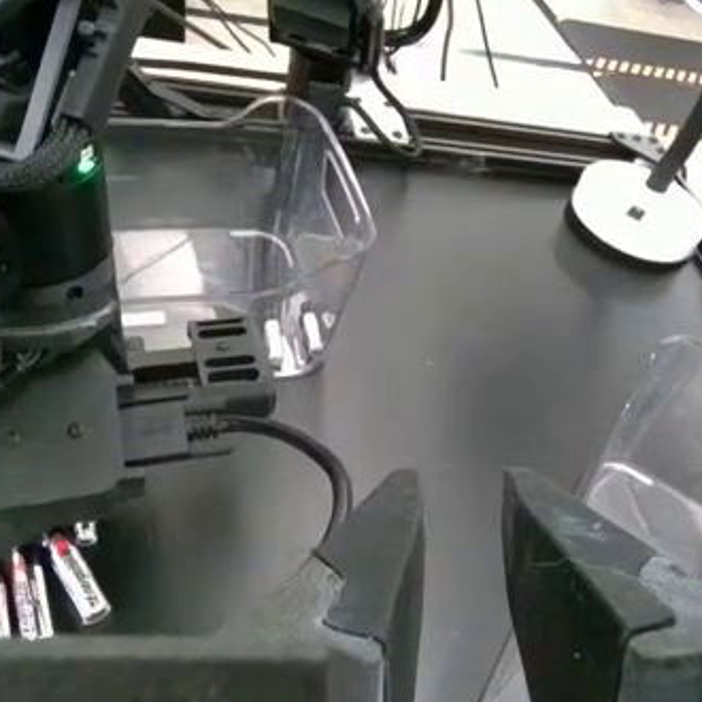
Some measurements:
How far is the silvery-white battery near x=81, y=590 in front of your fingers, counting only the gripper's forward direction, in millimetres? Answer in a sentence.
Depth-wise, along the approach, the silvery-white battery near x=81, y=590 lies in front of the fingers by 172 mm.
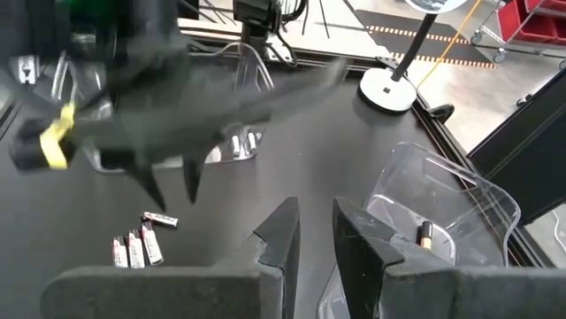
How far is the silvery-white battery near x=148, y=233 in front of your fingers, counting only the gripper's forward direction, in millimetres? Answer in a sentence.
Depth-wise, along the approach, the silvery-white battery near x=148, y=233 lies in front of the fingers by 185 mm.
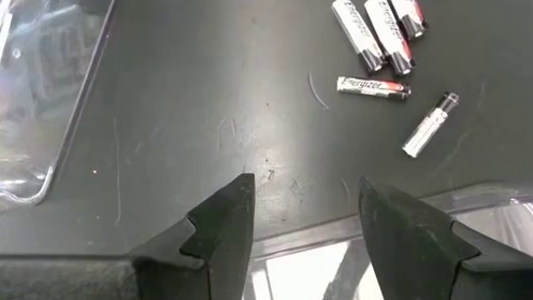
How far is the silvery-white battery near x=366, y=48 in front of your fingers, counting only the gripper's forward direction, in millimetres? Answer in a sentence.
Depth-wise, along the approach, the silvery-white battery near x=366, y=48 lies in front of the fingers by 117 mm.
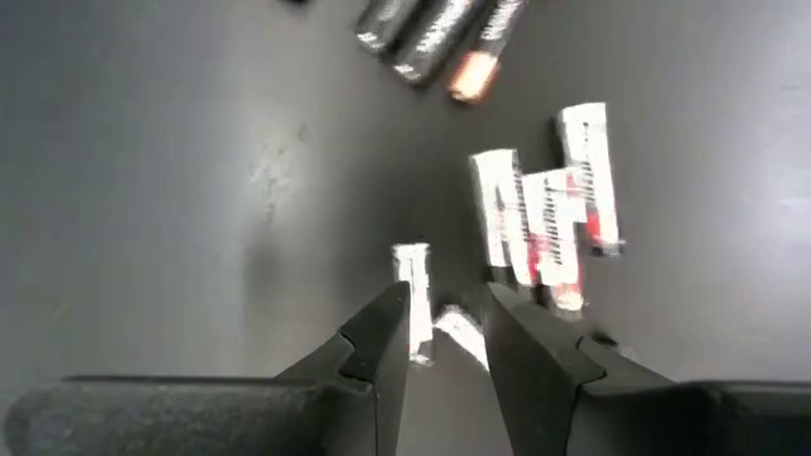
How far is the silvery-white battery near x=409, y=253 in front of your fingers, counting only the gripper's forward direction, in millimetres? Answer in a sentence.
Depth-wise, along the approach, the silvery-white battery near x=409, y=253 lies in front of the fingers by 29 mm.
